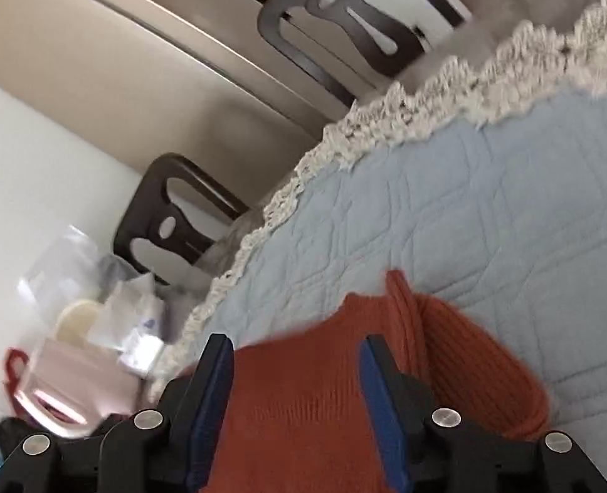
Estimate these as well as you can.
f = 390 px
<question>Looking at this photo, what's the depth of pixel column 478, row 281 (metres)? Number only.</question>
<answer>0.161</answer>
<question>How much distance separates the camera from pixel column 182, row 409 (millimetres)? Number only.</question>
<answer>83</answer>
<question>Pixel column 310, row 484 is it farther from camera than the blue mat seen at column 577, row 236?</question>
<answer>Yes</answer>
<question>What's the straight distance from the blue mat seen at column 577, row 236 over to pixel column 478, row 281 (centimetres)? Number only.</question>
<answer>5.1</answer>
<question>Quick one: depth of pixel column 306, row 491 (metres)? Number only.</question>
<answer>0.163</answer>
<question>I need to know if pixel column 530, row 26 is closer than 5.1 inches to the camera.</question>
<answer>No</answer>
